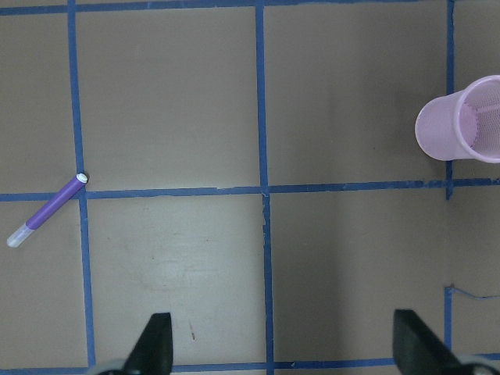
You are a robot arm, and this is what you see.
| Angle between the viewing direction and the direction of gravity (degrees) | 3 |
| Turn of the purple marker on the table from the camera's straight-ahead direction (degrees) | 44 |
